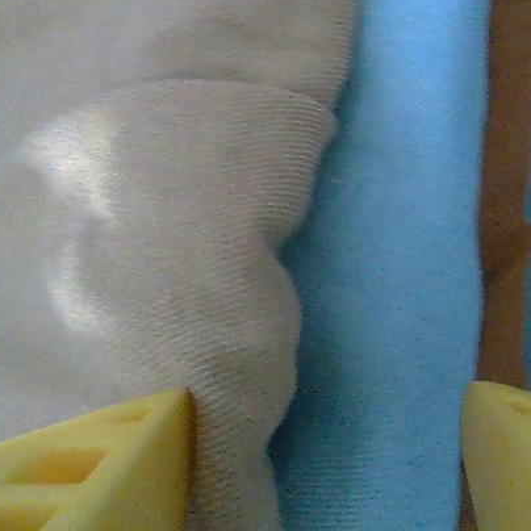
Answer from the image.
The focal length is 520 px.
Prompt: If the hand sits mid-frame, which side of it, left or right, has less room to spare because of the brown cloth at pixel <506, 234>?
Response: right

Prompt: Should a rope on the light blue cloth at pixel <383, 258> be pulled leftwards to centre it in the frame?
Response: yes

